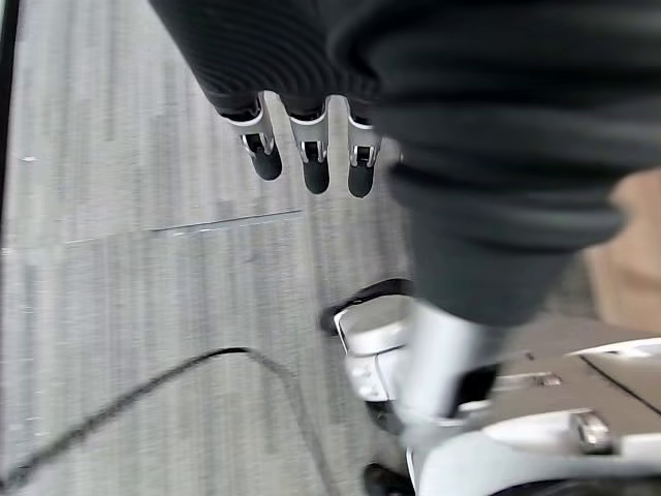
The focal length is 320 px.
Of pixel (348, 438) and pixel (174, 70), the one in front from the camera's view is pixel (348, 438).
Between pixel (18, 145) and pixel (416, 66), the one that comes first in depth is pixel (416, 66).
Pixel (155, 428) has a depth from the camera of 0.60 m.
